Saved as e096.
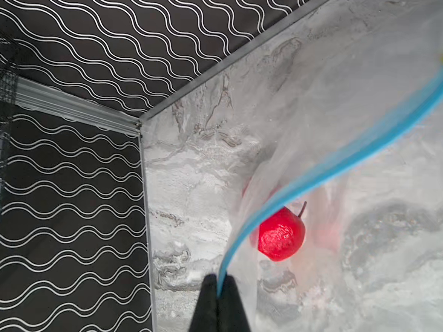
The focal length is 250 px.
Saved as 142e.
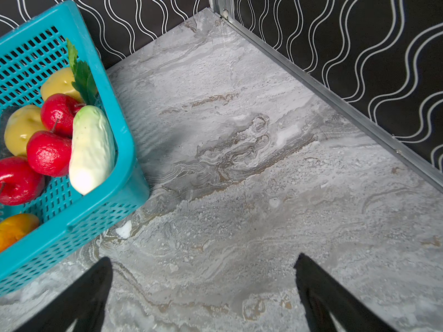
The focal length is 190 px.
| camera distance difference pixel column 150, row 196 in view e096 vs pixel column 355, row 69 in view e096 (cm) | 22.5 |
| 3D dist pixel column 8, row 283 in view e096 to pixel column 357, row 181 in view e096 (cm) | 53.6 |
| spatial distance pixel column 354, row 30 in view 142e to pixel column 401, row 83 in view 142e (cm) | 7.8 |
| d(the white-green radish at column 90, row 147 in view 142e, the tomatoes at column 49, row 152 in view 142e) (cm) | 5.6 |
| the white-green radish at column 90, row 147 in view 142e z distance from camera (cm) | 21.5 |
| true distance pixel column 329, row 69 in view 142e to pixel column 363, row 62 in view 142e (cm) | 5.1 |
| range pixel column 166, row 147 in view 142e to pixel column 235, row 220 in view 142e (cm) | 13.3 |
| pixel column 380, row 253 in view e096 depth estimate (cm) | 31.6 |
